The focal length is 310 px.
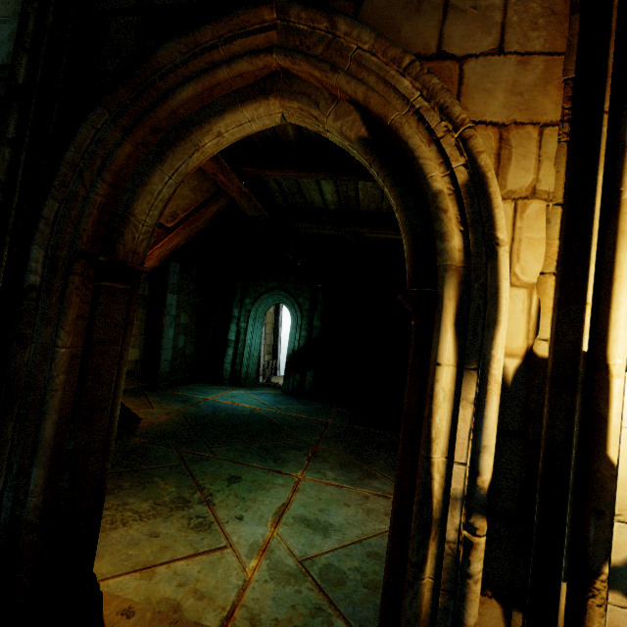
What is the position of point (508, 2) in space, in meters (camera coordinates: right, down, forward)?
(1.01, -1.61, 1.62)

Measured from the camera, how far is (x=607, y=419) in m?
1.22

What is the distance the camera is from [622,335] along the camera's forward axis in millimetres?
1232

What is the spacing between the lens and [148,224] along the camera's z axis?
7.52ft

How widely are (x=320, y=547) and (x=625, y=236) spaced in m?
4.65

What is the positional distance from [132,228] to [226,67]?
119 cm

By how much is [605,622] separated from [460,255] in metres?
1.56

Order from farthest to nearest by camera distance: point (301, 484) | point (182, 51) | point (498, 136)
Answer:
point (301, 484)
point (182, 51)
point (498, 136)

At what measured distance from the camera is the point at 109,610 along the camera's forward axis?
7.49 ft

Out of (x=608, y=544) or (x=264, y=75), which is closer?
(x=608, y=544)

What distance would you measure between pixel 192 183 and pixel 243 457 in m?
5.36

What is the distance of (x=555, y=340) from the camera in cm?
143

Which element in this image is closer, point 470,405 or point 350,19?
point 470,405

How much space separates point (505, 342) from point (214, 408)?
9768mm

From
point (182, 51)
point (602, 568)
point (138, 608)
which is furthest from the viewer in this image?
point (138, 608)

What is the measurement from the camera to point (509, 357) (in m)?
1.50

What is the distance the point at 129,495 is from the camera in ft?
15.6

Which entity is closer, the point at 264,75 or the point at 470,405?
the point at 470,405

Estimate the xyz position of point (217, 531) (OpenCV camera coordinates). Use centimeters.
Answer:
(-130, 293, 421)

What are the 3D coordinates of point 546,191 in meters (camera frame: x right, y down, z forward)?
(1.12, -0.59, 1.52)

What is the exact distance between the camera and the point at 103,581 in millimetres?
3232

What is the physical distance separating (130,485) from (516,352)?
585 centimetres

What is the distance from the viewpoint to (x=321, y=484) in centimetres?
589
